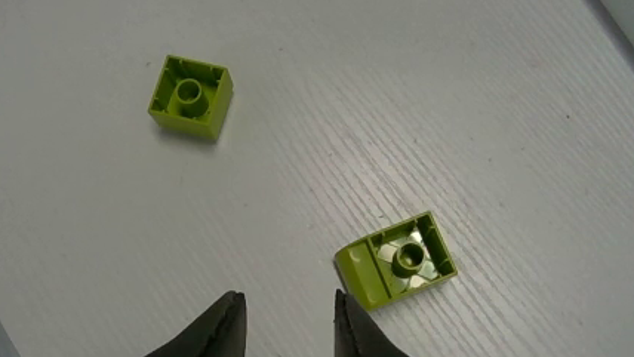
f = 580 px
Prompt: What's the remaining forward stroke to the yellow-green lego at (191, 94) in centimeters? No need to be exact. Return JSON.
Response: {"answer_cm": 16}

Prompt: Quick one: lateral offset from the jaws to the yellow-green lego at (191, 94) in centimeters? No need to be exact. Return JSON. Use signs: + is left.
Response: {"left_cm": 6}

